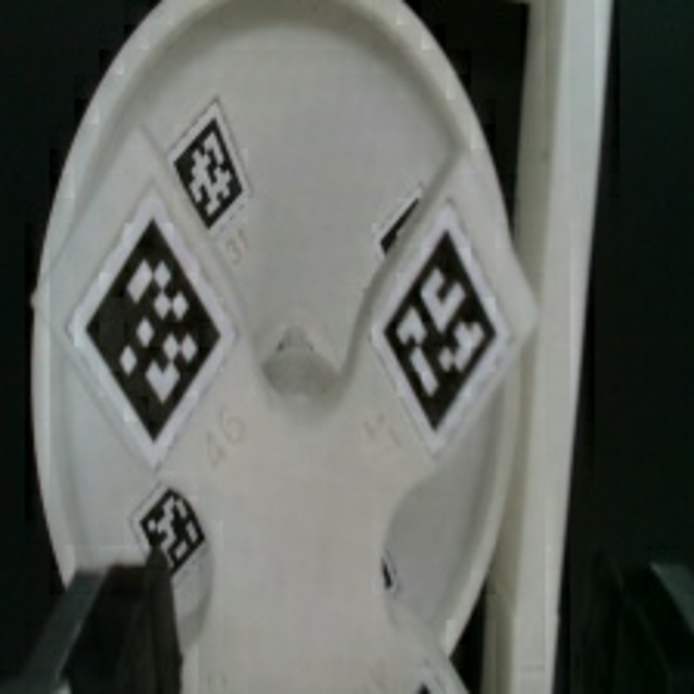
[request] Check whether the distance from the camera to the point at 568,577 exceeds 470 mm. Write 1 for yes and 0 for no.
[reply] 0
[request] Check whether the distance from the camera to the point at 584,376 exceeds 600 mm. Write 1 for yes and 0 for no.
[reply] 0
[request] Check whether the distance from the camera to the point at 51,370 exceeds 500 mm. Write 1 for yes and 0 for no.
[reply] 0
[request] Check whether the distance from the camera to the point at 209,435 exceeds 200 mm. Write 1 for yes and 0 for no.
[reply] 0
